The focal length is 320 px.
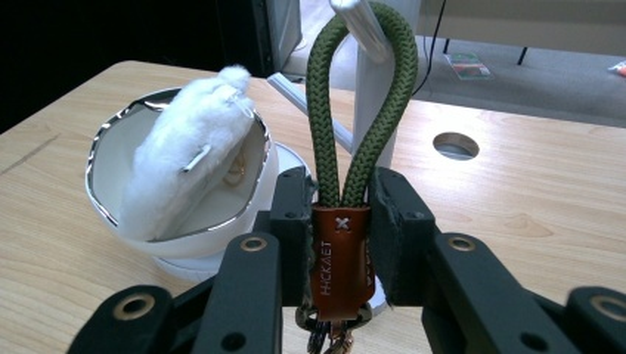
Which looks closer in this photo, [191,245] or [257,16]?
[191,245]

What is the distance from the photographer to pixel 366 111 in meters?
0.135

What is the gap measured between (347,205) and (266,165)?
140 mm

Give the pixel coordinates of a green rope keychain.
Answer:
[362, 103]

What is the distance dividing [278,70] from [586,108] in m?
1.481

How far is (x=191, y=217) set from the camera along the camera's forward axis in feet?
0.777

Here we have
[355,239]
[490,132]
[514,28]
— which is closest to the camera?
[355,239]

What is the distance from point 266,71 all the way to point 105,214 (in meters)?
1.415

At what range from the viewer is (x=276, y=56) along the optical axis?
158.9cm

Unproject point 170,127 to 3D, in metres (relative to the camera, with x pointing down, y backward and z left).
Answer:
(-0.026, -0.173, 0.077)

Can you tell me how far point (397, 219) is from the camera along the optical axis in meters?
0.074

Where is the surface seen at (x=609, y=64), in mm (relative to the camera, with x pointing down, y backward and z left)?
(-623, -1767, -1641)

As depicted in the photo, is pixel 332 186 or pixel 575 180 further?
pixel 575 180

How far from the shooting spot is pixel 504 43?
1.262 metres

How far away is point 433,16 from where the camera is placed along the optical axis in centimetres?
124.5

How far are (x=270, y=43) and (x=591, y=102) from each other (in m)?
1.548

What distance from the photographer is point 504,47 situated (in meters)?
1.949

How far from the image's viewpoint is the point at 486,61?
183.8 cm
